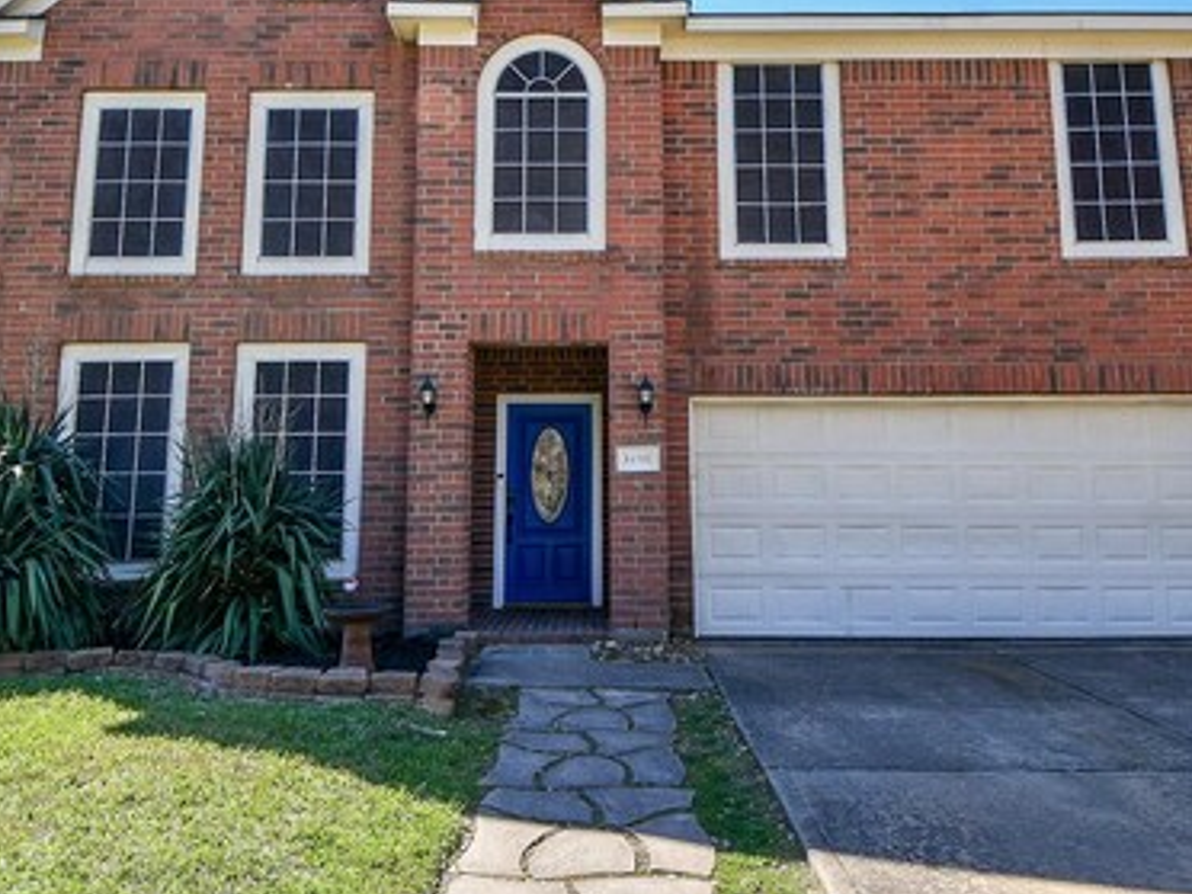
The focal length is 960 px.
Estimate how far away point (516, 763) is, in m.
4.97
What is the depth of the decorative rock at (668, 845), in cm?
384.4
